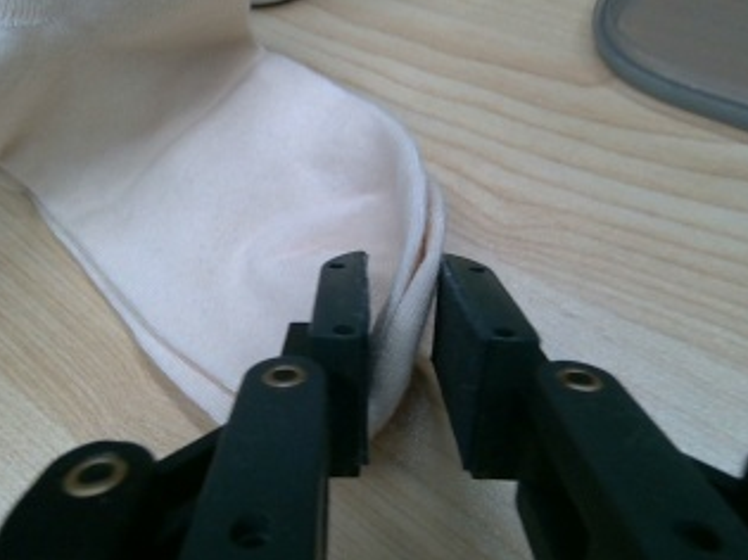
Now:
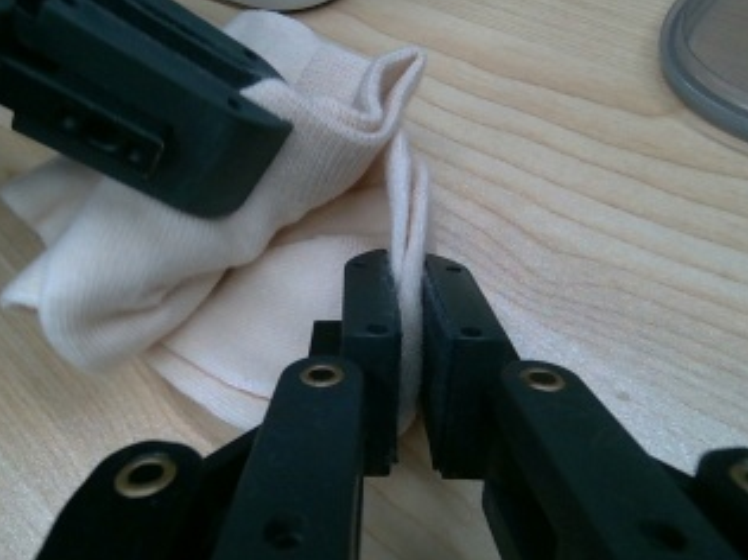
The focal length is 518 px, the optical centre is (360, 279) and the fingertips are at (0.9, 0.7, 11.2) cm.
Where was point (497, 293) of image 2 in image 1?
[460, 236]
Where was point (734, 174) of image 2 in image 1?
[658, 131]
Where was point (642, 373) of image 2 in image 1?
[585, 294]
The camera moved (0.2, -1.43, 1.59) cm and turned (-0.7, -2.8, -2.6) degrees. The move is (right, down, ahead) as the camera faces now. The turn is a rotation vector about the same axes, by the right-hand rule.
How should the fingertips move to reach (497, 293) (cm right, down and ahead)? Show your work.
Match in image 1: (460, 236)
Lens distortion: small
Corrected for the turn = (460, 236) rotated by (0.7, 2.8, 2.6) degrees = (489, 234)
Shift in y = 234 - 293 = -59 px
Pixels from centre = 234 - 279 = -45 px
Depth = (focal length × move down - pixels from centre × move ahead) / shift = (518 × (-1.43) - (-45) × 1.59) / (-59) = (-740.74 - (-71.55)) / (-59) = -669.19 / (-59) = 11.3 cm
Right of the camera = (x - centre x) × depth / focal length = (497 - 360) × 11.3 / 518 = 3.0 cm
Down from the camera = (y - centre y) × depth / focal length = (293 - 279) × 11.3 / 518 = 0.3 cm
Offset = (right, down, depth) - fingertips = (3.0, 0.3, 11.3) - (0.9, 0.7, 11.2) = (2.1, -0.4, 0.1) cm
Between the fingers? maybe
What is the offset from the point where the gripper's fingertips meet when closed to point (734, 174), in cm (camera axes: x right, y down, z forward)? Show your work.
Match in image 1: (658, 131)
Lens distortion: small
Corrected for the turn = (658, 131) rotated by (0.7, 2.8, 2.6) degrees = (701, 134)
Shift in y = 134 - 174 = -40 px
Pixels from centre = 134 - 279 = -145 px
Depth = (focal length × move down - pixels from centre × move ahead) / shift = (518 × (-1.43) - (-145) × 1.59) / (-40) = (-740.74 - (-230.55)) / (-40) = -510.19 / (-40) = 12.8 cm
Right of the camera ≈ 9.4 cm
Down from the camera ≈ -2.6 cm
Offset = (right, down, depth) - fingertips = (9.4, -2.6, 12.8) - (0.9, 0.7, 11.2) = (8.5, -3.3, 1.6) cm
Between the fingers? no
